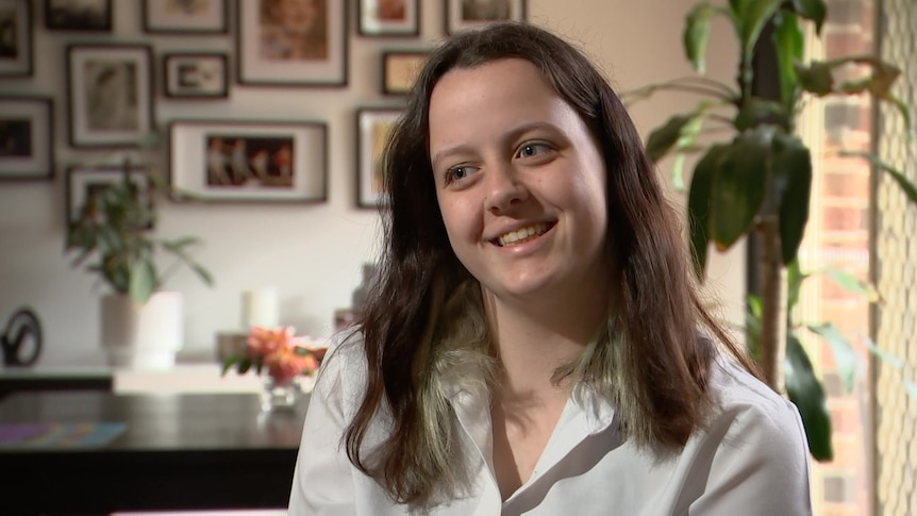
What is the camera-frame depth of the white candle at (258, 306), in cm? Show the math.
Edges: (264, 287), (264, 327)
True size parallel to the image plane ≈ 15.3 cm
Apparent size = 327 − 287 = 40 px
Focal length ≈ 1070 px
Distance from the camera = focal length × true size ÷ apparent size = 1070 × 15.3 ÷ 40 = 409.3 cm
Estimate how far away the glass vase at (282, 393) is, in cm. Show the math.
Edges: (260, 394), (303, 394)
True size parallel to the image plane ≈ 10.6 cm
Apparent size = 303 − 260 = 43 px
Distance from the camera = focal length × true size ÷ apparent size = 1070 × 10.6 ÷ 43 = 263.8 cm
